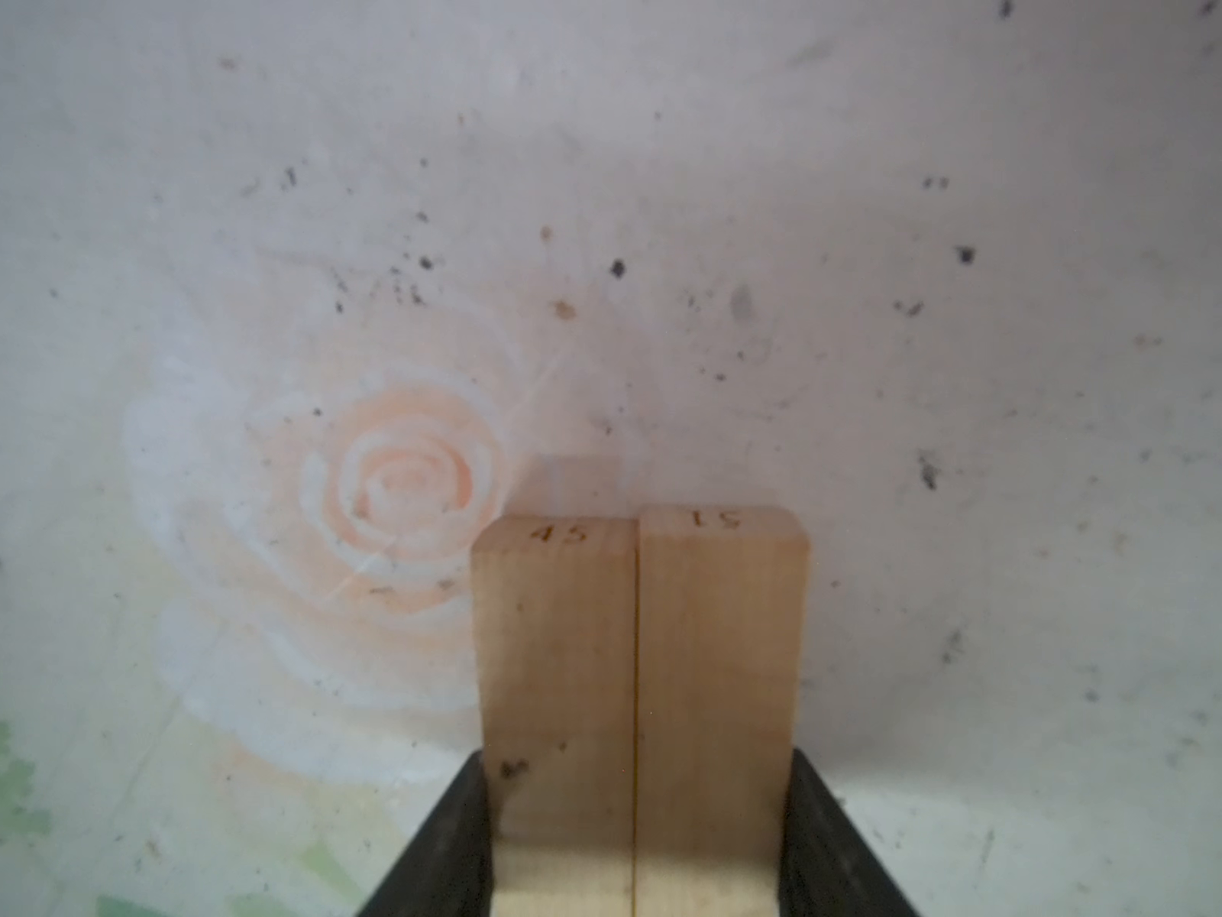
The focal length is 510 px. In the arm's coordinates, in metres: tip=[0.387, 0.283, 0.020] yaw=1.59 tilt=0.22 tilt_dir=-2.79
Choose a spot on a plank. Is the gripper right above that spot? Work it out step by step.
Plank: at (724, 558)
Where the gripper would land: (630, 780)
Gap right in the picture ≈ 0.014 m
Gap up in the picture ≈ 0.044 m
Picture right, in the arm's axes = (cos(yaw), sin(yaw)) = (cos(1.59), sin(1.59)) = (-0.019, 1.000)
Picture up, in the arm's axes = (-sin(yaw), cos(yaw)) = (-1.000, -0.019)
Move = gap right × picture right + gap up × picture up = 0.014 × (-0.019, 1.000) + 0.044 × (-1.000, -0.019) = (-0.044, 0.013) m
Target = tip + move = (0.387, 0.283) + (-0.044, 0.013) = (0.343, 0.296) m
Distance to move = √((-0.044)² + 0.013²) = 0.046 m
Lined up (within 0.02 m)? 0.046 ≥ 0.02, so no
